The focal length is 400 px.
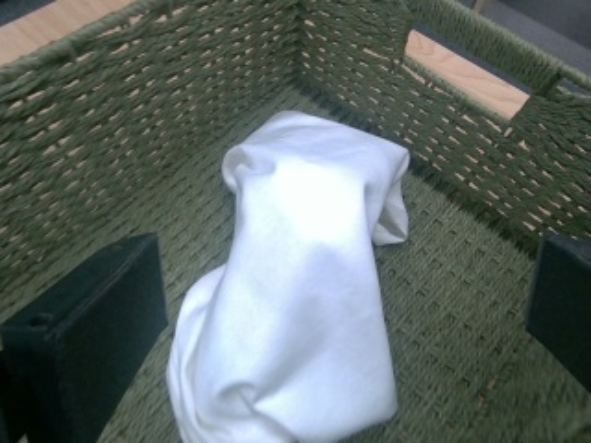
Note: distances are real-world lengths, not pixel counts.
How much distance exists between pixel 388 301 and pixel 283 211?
0.101m

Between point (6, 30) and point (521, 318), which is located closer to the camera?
point (521, 318)

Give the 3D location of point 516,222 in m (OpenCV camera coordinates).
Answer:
(0.152, 0.001, 0.269)

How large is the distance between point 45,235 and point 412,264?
22.4 cm

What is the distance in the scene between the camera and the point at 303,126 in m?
0.260

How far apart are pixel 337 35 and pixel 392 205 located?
0.126m

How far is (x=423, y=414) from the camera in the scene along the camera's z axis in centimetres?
21.7

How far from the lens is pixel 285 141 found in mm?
228

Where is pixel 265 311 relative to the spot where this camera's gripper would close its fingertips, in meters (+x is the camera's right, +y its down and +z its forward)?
(-0.026, 0.034, 0.069)

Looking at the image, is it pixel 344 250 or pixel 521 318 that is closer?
pixel 344 250

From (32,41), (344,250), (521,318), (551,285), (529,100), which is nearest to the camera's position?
(551,285)

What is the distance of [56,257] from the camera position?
253 millimetres

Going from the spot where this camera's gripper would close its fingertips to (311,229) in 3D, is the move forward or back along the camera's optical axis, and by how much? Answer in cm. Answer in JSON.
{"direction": "forward", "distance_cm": 7.4}

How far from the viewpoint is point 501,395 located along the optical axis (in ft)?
0.704

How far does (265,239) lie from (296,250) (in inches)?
0.65

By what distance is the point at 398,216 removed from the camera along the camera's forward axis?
0.831 ft

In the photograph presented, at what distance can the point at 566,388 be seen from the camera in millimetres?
156

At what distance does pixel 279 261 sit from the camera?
0.185 metres

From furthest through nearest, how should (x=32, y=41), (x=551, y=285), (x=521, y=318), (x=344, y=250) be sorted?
(x=32, y=41)
(x=521, y=318)
(x=344, y=250)
(x=551, y=285)

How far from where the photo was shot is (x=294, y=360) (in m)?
0.180

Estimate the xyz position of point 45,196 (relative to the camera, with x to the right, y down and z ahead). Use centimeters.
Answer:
(-13.5, -1.4, 22.1)

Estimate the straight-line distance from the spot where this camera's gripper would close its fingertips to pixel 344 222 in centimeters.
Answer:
7.5

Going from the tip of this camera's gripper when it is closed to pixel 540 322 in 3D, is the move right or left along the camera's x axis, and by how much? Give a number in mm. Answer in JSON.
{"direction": "right", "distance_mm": 41}

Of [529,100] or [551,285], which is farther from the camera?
[529,100]

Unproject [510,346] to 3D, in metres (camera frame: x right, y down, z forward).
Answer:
(0.129, 0.075, 0.235)

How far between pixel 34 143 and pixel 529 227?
29.4 cm

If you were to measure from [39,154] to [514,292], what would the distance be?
11.14 inches
